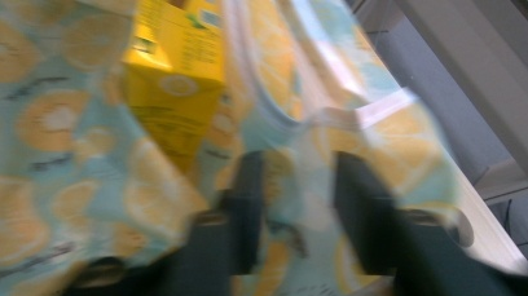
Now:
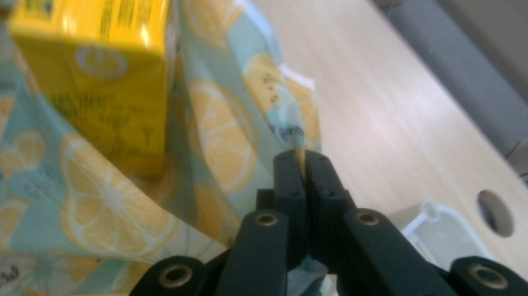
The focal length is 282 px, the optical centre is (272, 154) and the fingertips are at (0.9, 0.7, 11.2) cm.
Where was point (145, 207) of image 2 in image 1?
[190, 198]
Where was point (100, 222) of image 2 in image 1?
[154, 207]
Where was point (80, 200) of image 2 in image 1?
[140, 188]
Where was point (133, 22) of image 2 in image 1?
[203, 62]
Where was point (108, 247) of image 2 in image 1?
[158, 225]
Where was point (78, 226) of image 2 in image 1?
[135, 207]
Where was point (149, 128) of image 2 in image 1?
[194, 136]
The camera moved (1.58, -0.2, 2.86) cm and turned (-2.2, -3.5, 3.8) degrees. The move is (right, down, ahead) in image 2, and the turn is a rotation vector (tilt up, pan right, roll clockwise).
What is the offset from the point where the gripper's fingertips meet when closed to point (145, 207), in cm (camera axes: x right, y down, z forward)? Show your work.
Match in image 1: (190, 198)
Lens distortion: small
Corrected for the turn = (190, 198) rotated by (2.2, 3.5, -3.8) degrees = (211, 191)
Disparity in x = 211 - 145 = 66 px
Pixels from centre = 211 - 272 = -61 px
Depth = (focal length * move right - pixels from centre * move ahead) / disparity = (282 * 1.58 - (-61) * 2.86) / 66 = (445.56 - (-174.46)) / 66 = 620.02 / 66 = 9.4 cm
Right of the camera = (x - centre x) * depth / focal length = (145 - 272) * 9.4 / 282 = -4.2 cm
Down from the camera = (y - centre y) * depth / focal length = (207 - 154) * 9.4 / 282 = 1.8 cm
Offset = (right, down, depth) - fingertips = (-4.2, 1.8, 9.4) - (0.9, 0.7, 11.2) = (-5.1, 1.1, -1.8) cm
Is that point where the fingertips would close? no
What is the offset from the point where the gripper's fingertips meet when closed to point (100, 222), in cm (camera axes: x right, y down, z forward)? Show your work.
Match in image 1: (154, 207)
Lens distortion: small
Corrected for the turn = (154, 207) rotated by (2.2, 3.5, -3.8) degrees = (178, 202)
Disparity in x = 178 - 100 = 78 px
Pixels from centre = 178 - 272 = -94 px
Depth = (focal length * move right - pixels from centre * move ahead) / disparity = (282 * 1.58 - (-94) * 2.86) / 78 = (445.56 - (-268.84)) / 78 = 714.4 / 78 = 9.2 cm
Right of the camera = (x - centre x) * depth / focal length = (100 - 272) * 9.2 / 282 = -5.6 cm
Down from the camera = (y - centre y) * depth / focal length = (222 - 154) * 9.2 / 282 = 2.2 cm
Offset = (right, down, depth) - fingertips = (-5.6, 2.2, 9.2) - (0.9, 0.7, 11.2) = (-6.5, 1.5, -2.0) cm
Is that point where the fingertips would close? no
